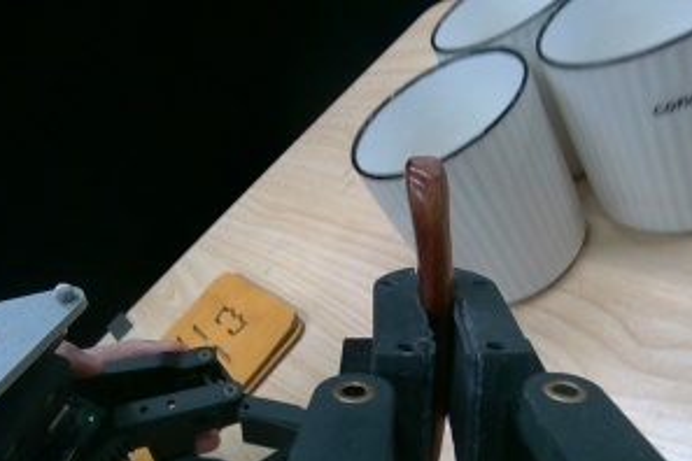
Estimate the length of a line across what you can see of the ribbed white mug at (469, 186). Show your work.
Actual size ≈ 12.2 cm
Edges: (423, 72), (514, 299)
Apparent size = √((514 − 423)² + (299 − 72)²) = 245 px
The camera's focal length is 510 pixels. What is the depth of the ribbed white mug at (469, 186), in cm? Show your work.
Depth = focal length × actual size / apparent size = 510 × 12.2 / 245 = 25.4 cm
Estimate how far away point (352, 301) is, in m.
0.33
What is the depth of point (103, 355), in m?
0.21
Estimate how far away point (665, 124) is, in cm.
18.3
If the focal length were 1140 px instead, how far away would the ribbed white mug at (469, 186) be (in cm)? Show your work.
Depth = focal length × actual size / apparent size = 1140 × 12.2 / 245 = 56.8 cm
